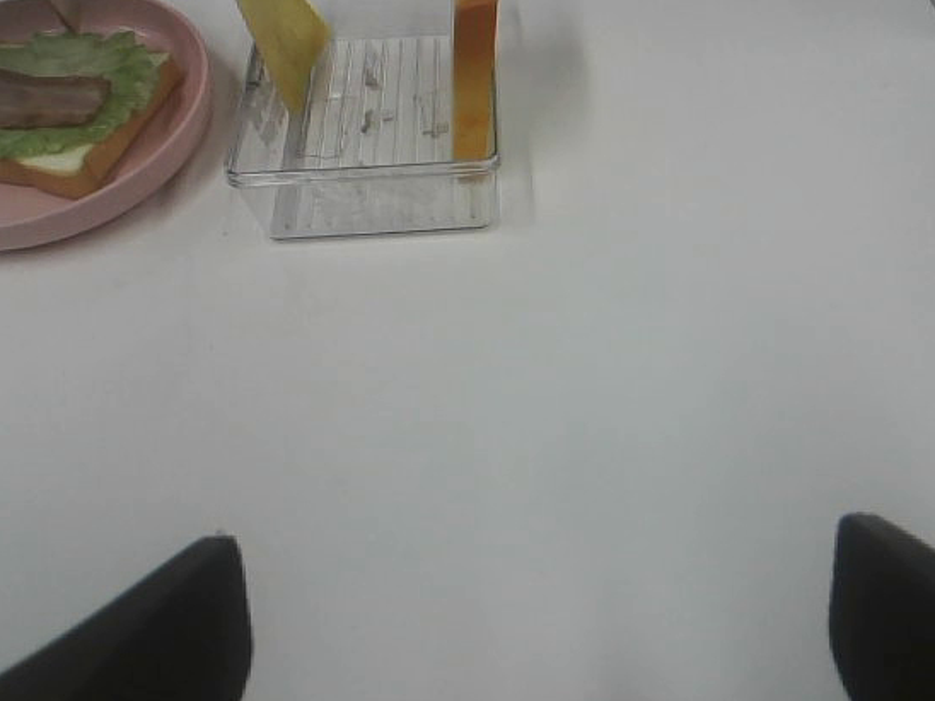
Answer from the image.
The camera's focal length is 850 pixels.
For the fingertips to be even with the plate at (x=23, y=215), the arm must advance 0.353 meters.
The arm's lateral step to align the jaws with the plate at (x=23, y=215) is 0.257 meters to the left.
